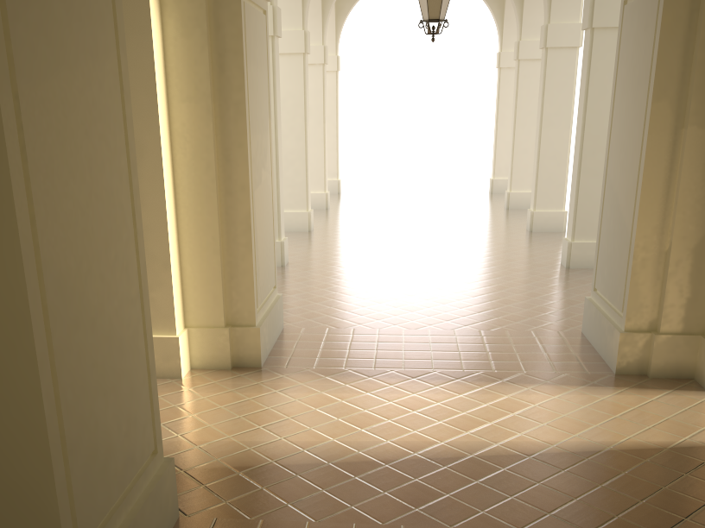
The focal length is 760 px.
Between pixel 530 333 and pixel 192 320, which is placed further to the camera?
pixel 530 333

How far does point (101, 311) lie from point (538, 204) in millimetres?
13553

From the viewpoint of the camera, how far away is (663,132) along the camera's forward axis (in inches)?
276

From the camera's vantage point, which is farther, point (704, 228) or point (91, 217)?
point (704, 228)

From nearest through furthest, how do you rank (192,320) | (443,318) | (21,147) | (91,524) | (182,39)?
(21,147), (91,524), (182,39), (192,320), (443,318)

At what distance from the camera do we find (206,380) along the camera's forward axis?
7.24 meters

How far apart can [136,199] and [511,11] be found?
2037 cm

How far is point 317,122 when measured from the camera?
19917 millimetres

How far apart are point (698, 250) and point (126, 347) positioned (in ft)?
17.6

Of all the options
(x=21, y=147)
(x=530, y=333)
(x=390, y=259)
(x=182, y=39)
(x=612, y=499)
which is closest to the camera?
(x=21, y=147)

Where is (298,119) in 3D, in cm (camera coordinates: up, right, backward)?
(294, -113, -1615)

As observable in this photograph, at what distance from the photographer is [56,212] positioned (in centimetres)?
322

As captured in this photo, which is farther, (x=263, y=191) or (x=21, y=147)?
(x=263, y=191)

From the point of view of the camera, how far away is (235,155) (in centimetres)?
730

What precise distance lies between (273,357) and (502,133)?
17.0 metres

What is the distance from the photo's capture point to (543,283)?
11.4 metres

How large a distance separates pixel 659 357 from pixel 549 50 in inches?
384

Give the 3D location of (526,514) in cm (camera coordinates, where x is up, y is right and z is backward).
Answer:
(-161, 112, -474)

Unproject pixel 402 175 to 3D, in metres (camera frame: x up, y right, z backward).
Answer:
(3.40, 1.93, -30.47)

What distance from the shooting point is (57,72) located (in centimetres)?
328

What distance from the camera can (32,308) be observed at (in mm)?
2966

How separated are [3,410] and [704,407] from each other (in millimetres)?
5743

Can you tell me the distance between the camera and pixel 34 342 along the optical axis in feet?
9.76
